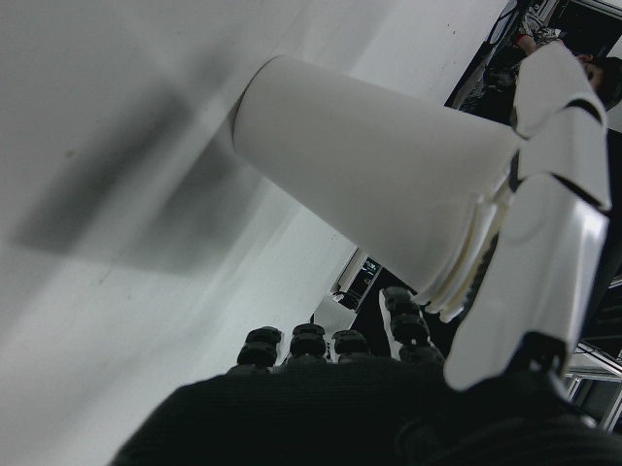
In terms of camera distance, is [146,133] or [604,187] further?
[146,133]

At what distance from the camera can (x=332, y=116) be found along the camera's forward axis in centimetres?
16.0

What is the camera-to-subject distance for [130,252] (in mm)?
178

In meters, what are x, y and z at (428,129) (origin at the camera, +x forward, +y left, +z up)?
(0.144, -0.037, 0.034)

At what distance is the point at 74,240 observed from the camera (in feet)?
0.485

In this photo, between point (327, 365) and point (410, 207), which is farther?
point (410, 207)

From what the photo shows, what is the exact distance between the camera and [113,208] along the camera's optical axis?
0.512 ft

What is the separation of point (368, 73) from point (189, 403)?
264 millimetres

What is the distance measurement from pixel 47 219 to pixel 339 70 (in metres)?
0.181

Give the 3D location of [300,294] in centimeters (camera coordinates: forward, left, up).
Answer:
(45.6, 1.1, -5.9)

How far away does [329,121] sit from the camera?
160 millimetres

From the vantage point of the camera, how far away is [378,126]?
0.147 metres

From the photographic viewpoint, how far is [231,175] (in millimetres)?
215

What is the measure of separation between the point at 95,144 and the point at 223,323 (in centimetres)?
19.3

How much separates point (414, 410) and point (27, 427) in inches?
6.59

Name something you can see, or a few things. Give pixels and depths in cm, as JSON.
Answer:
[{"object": "cup", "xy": [370, 184], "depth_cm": 14.6}]

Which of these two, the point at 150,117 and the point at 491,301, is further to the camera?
the point at 150,117

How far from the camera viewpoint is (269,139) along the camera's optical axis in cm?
17.9
